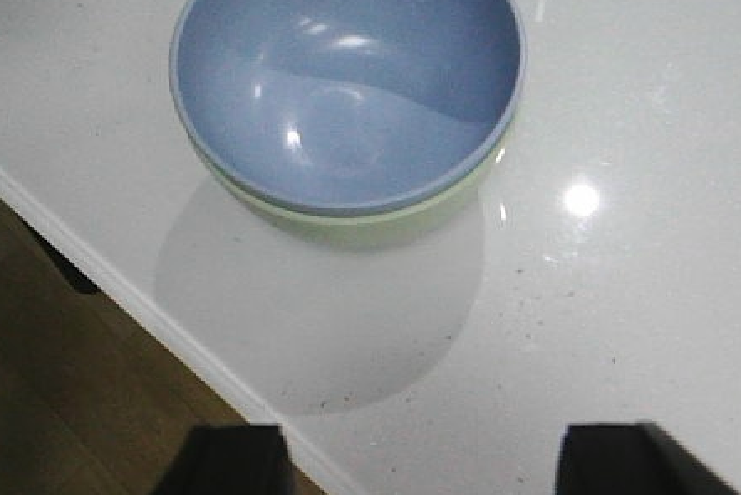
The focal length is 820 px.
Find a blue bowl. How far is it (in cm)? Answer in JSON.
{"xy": [349, 52], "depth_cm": 36.8}
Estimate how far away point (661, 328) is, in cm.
33.1
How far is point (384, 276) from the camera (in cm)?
34.6
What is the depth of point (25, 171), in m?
0.378
